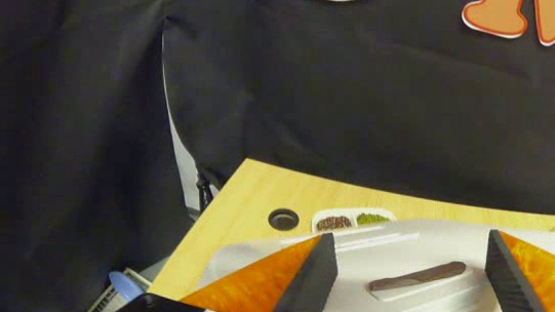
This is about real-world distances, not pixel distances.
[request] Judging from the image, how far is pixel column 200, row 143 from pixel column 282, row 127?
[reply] 0.310 m.
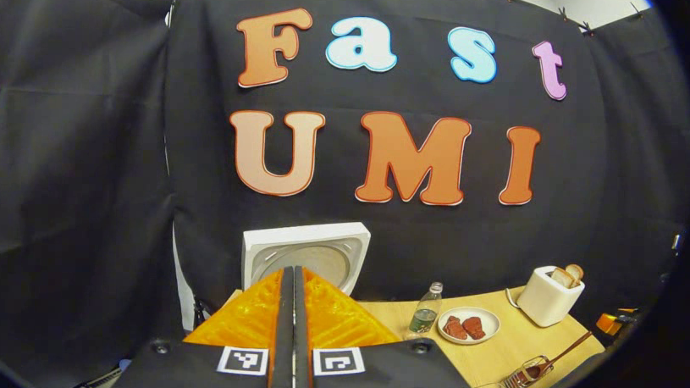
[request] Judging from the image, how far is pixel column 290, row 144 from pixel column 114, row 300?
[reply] 0.798 m.
